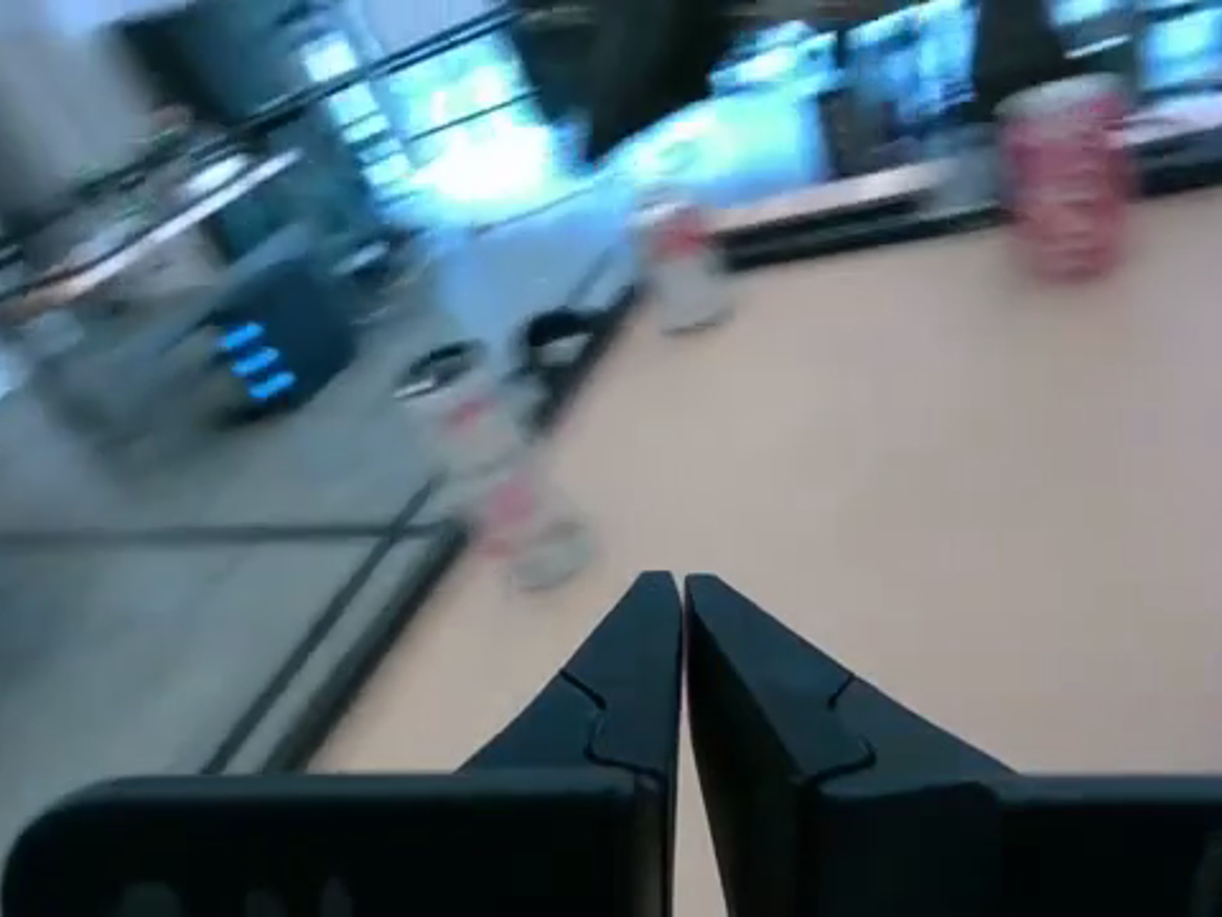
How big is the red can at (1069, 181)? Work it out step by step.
Physical span ≈ 13.5 cm
Opposite edges: (1060, 83), (1079, 278)
Apparent span = √((1079 - 1060)² + (278 - 83)²) = 196 px
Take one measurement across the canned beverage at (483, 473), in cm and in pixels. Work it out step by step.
Physical span ≈ 5.4 cm
Opposite edges: (454, 490), (531, 446)
Apparent span = √((531 - 454)² + (490 - 446)²) = 89 px
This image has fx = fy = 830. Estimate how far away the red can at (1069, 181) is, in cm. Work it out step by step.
Depth = focal length × physical span / apparent span = 830 × 13.5 / 196 = 57.2 cm
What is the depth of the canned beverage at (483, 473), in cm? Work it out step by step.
Depth = focal length × physical span / apparent span = 830 × 5.4 / 89 = 50.4 cm
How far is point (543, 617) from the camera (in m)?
0.55
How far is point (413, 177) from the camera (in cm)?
468.4
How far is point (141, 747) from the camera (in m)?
2.07
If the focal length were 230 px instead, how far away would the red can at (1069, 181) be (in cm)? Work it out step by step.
Depth = focal length × physical span / apparent span = 230 × 13.5 / 196 = 15.8 cm
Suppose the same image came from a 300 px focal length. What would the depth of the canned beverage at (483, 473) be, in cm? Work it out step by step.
Depth = focal length × physical span / apparent span = 300 × 5.4 / 89 = 18.2 cm
